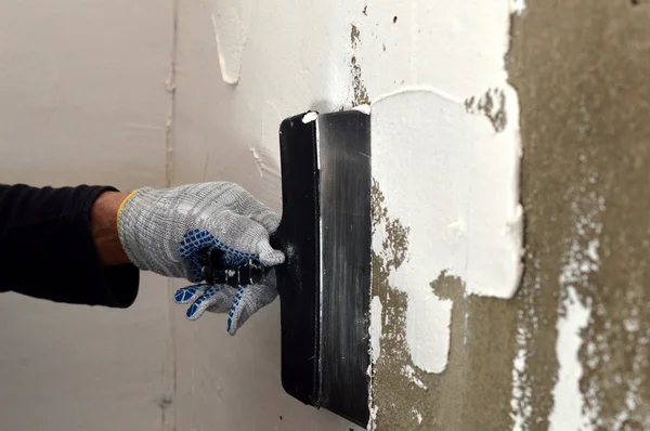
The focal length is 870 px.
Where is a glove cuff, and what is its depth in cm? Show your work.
Pixel: (134, 226)
Endpoints: (133, 191), (137, 266)
Size in pixels = √((137 - 133)² + (266 - 191)²) = 75 px
Real size ≈ 8.9 cm
Depth = focal length × real size / size in pixels = 870 × 8.9 / 75 = 103.2 cm
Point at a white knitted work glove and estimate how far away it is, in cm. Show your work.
Pixel: (196, 230)
Endpoints: (125, 201), (274, 279)
Size in pixels = √((274 - 125)² + (279 - 201)²) = 168 px
Real size ≈ 19.5 cm
Depth = focal length × real size / size in pixels = 870 × 19.5 / 168 = 101.0 cm
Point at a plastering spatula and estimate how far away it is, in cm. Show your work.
Pixel: (326, 260)
Endpoints: (324, 115), (328, 409)
Size in pixels = √((328 - 324)² + (409 - 115)²) = 294 px
Real size ≈ 31.1 cm
Depth = focal length × real size / size in pixels = 870 × 31.1 / 294 = 92.0 cm
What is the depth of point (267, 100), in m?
1.141
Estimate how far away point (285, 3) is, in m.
1.057
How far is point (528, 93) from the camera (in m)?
0.718
